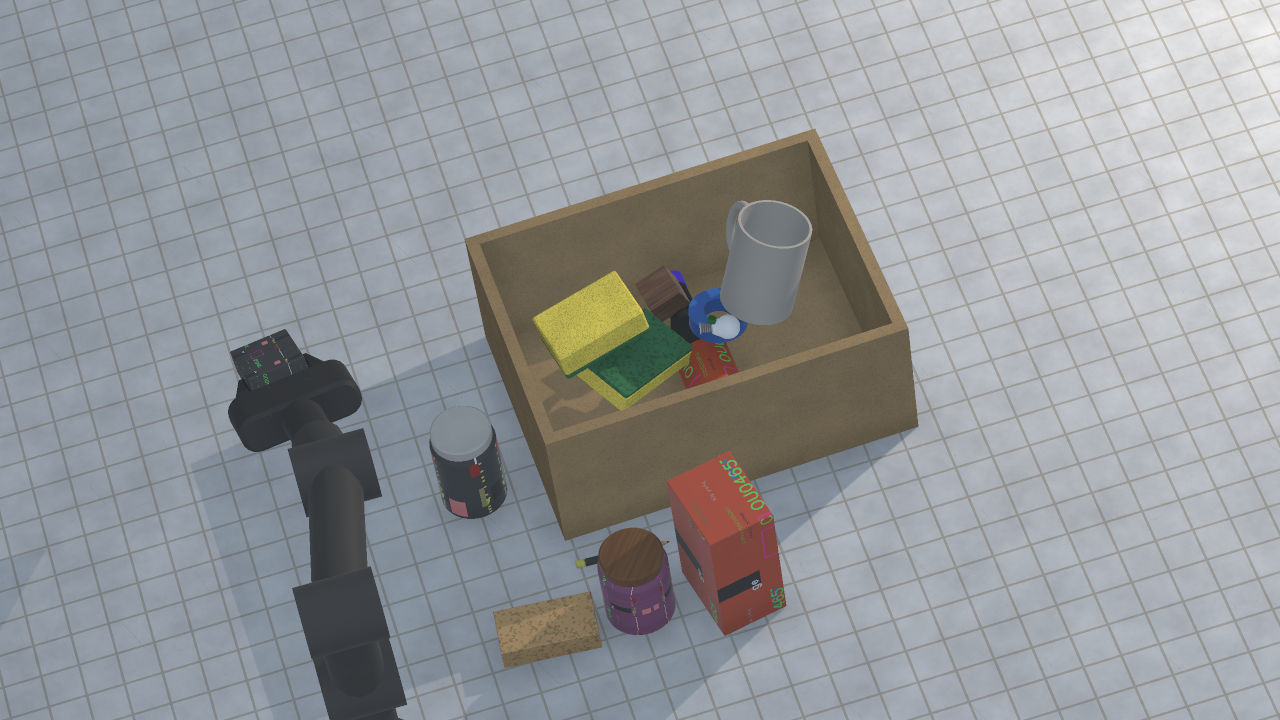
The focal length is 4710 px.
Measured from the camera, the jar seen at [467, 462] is 4.96 meters away.
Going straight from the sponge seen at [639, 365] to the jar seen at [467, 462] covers 0.22 meters.
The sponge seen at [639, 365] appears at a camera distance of 5.02 meters.
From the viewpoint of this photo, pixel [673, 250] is 5.17 meters away.
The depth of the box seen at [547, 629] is 4.91 meters.
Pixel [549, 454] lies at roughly 4.89 meters from the camera.
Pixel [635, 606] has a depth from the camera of 4.88 meters.
